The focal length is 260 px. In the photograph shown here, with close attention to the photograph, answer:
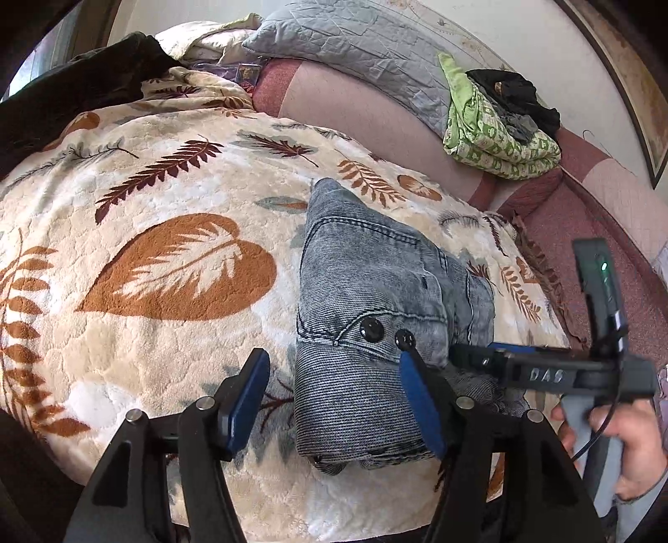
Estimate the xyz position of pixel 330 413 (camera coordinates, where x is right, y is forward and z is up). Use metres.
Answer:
(-0.001, 0.107, -0.058)

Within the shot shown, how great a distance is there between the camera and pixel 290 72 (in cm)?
48.2

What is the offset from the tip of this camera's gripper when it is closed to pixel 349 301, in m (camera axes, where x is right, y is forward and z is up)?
(0.010, 0.014, 0.026)

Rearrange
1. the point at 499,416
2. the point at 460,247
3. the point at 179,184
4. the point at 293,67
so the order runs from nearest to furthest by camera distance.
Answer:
the point at 499,416 < the point at 179,184 < the point at 460,247 < the point at 293,67

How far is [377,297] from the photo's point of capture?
0.494 feet

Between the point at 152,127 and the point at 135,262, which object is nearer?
the point at 135,262

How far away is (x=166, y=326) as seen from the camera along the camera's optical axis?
5.27 inches

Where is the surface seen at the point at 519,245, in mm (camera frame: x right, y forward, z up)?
(600, 656, 132)

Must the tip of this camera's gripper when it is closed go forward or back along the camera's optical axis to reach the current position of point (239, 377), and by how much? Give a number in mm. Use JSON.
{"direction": "back", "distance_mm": 43}

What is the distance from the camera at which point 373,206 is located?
36.0 centimetres

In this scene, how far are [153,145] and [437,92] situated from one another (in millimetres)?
654

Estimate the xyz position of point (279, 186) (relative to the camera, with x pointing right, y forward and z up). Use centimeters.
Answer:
(-6.5, 29.4, 12.3)

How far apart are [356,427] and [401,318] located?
70mm

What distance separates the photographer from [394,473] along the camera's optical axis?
13.7 centimetres

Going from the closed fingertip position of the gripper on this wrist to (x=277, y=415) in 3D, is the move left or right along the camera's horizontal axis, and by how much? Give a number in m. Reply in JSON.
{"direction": "left", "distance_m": 0.032}

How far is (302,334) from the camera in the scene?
144mm

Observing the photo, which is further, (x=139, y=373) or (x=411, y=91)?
(x=411, y=91)

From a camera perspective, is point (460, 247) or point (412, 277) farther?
point (460, 247)

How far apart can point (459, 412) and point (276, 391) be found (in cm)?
10.8

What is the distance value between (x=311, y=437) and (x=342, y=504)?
0.067 m

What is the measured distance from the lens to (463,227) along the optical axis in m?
0.483

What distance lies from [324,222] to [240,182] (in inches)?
5.72

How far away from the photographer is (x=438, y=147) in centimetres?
59.9

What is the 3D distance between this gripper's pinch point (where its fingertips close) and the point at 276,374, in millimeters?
44

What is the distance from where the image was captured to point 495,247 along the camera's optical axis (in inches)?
20.38

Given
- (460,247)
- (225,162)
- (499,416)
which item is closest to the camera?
(499,416)
